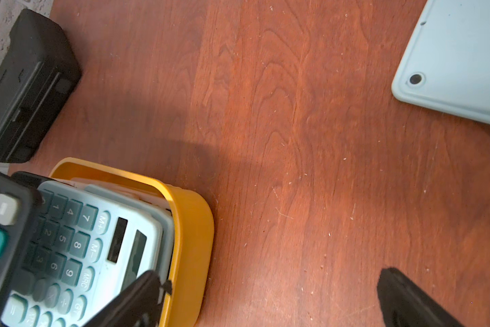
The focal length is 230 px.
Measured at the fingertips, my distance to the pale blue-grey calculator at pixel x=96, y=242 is 16.6 centimetres.
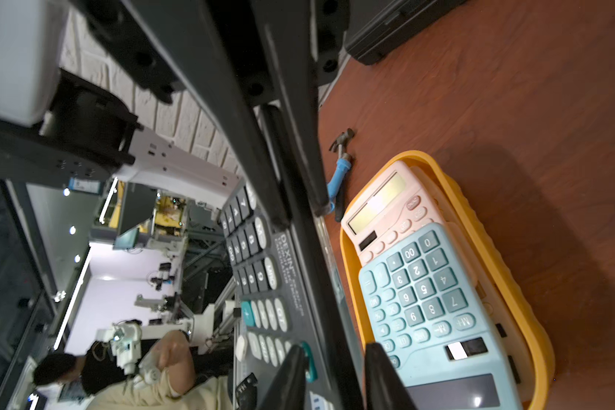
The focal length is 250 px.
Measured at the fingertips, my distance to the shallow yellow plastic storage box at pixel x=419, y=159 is 21.8 centimetres.
